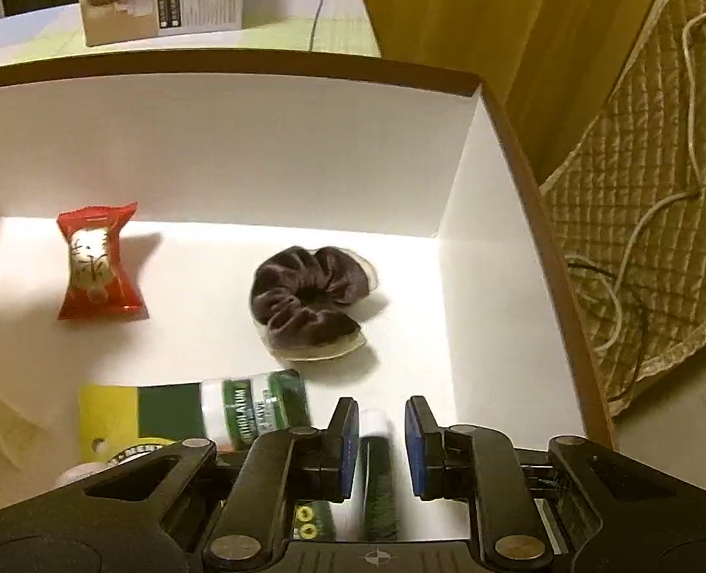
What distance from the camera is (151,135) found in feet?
0.772

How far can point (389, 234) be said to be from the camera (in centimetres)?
29.7

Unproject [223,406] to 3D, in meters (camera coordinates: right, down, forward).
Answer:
(-0.053, 0.048, 0.189)

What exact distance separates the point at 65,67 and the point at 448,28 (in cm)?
58.4

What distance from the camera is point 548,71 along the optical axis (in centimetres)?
70.3

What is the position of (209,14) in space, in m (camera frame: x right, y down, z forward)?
(-0.155, -0.288, 0.443)

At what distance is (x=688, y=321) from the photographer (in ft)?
1.587

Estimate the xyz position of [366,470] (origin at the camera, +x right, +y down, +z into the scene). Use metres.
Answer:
(0.005, 0.079, 0.199)

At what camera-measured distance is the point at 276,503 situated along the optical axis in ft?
0.228

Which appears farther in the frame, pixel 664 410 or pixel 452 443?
pixel 664 410

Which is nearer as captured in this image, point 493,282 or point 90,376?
point 493,282

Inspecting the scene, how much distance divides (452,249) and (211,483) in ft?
0.667

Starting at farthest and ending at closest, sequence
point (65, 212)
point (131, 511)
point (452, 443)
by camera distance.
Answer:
point (65, 212) → point (452, 443) → point (131, 511)

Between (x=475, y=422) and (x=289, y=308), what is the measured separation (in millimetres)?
97

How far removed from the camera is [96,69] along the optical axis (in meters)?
0.203

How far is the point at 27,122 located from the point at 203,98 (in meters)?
0.111

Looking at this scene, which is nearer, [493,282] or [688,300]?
[493,282]

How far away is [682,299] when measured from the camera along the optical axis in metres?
0.499

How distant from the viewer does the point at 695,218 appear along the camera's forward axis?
487 millimetres

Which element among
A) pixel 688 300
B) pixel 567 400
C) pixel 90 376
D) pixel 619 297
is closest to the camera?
pixel 567 400

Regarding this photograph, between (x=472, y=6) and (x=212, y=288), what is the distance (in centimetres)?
58.8

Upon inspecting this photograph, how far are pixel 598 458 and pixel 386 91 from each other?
0.192 meters

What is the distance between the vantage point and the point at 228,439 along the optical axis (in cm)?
18.7
